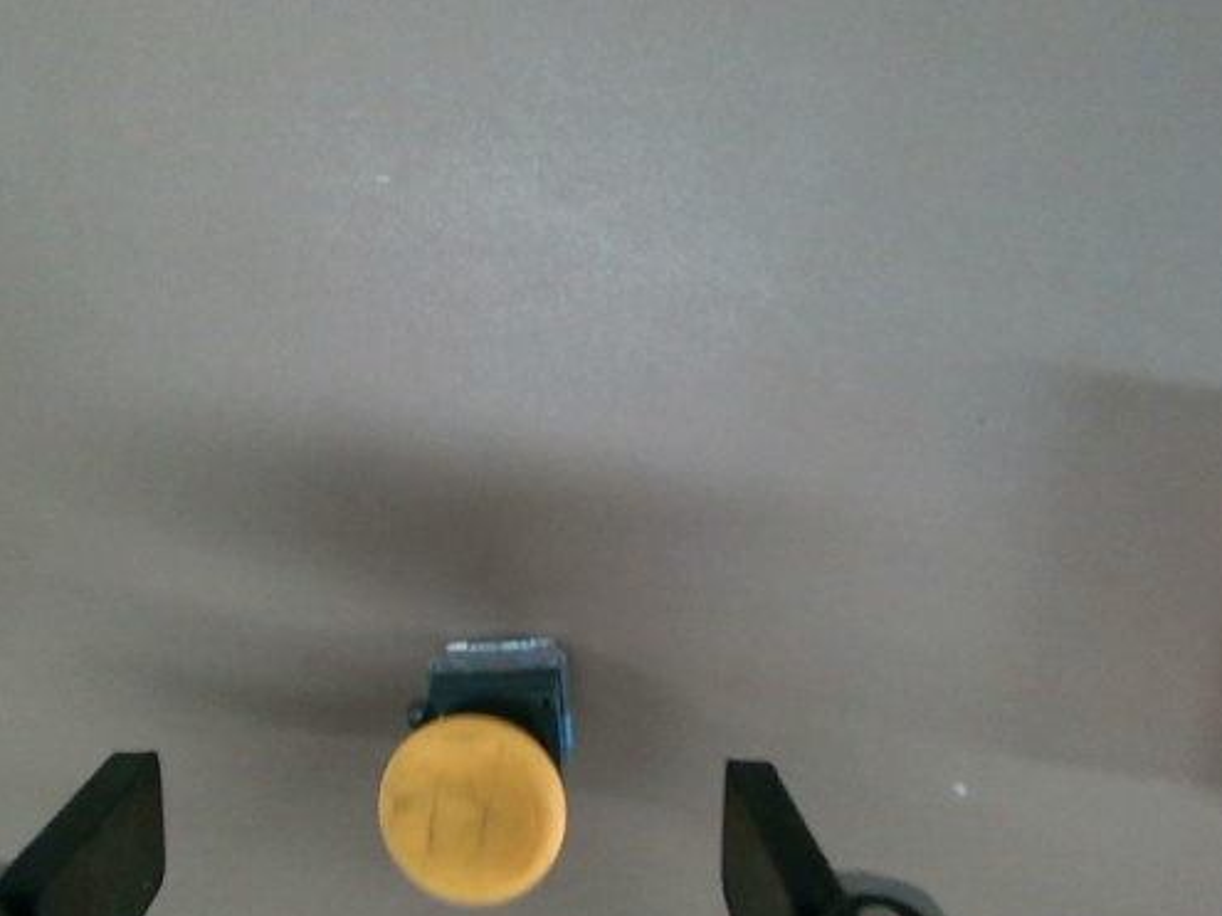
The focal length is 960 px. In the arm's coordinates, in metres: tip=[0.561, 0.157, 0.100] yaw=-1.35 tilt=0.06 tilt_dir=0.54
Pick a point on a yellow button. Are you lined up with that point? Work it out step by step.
Yellow button: pixel (472, 806)
Where the gripper would land: (464, 715)
Gap right in the picture ≈ 0.002 m
Gap up in the picture ≈ -0.018 m
Picture right, in the arm's axes = (cos(yaw), sin(yaw)) = (cos(-1.35), sin(-1.35)) = (0.219, -0.976)
Picture up, in the arm's axes = (-sin(yaw), cos(yaw)) = (0.976, 0.219)
Move = gap right * picture right + gap up * picture up = 0.002 * (0.219, -0.976) + (-0.018) * (0.976, 0.219) = (-0.017, -0.006) m
New position = tip + move = (0.561, 0.157) + (-0.017, -0.006) = (0.544, 0.151) m
Distance to move = sqrt((-0.017)^2 + (-0.006)^2) = 0.018 m
Lined up (within 0.02 m)? 0.018 < 0.02, so yes
